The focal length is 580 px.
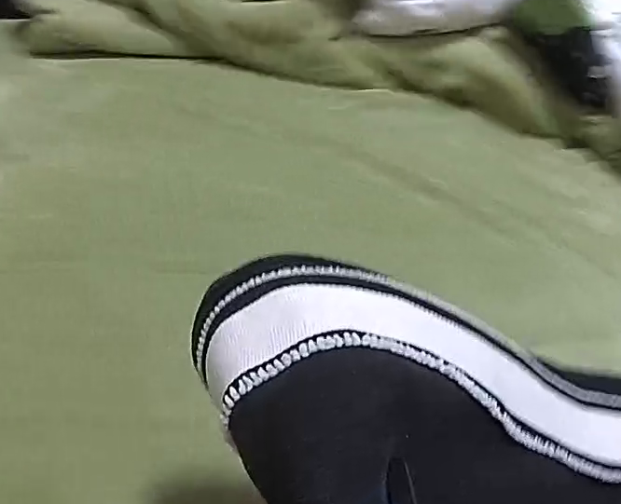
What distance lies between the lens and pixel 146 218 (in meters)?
0.41

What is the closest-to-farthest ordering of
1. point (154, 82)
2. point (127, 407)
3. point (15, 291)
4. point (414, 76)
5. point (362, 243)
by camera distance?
point (127, 407), point (15, 291), point (362, 243), point (154, 82), point (414, 76)

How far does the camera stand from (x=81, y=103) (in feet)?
1.75

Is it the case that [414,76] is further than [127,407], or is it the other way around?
[414,76]

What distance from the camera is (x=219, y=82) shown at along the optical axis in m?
0.62

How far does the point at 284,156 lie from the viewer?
517mm

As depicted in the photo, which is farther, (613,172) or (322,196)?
(613,172)

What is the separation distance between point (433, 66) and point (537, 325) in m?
0.40

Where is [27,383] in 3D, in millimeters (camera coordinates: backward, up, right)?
(-275, -65, -153)

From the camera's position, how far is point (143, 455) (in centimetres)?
25.7

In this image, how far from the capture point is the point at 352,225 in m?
0.45

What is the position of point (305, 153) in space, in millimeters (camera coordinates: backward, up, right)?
(-528, 92, -5)

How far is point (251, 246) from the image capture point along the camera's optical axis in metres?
0.40

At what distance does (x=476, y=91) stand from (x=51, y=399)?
61.2 cm

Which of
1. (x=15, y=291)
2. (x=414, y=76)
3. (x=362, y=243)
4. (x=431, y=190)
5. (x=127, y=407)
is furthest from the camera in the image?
(x=414, y=76)

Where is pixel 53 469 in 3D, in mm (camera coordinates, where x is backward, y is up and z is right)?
(-239, -99, -124)

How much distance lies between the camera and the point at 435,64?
68.1cm

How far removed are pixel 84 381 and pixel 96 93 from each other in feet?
1.22

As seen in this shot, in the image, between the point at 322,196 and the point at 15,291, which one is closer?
the point at 15,291

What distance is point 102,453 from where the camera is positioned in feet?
0.83

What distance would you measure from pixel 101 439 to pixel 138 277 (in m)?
0.12

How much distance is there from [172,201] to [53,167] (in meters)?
0.11

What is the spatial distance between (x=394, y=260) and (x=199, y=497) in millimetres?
240
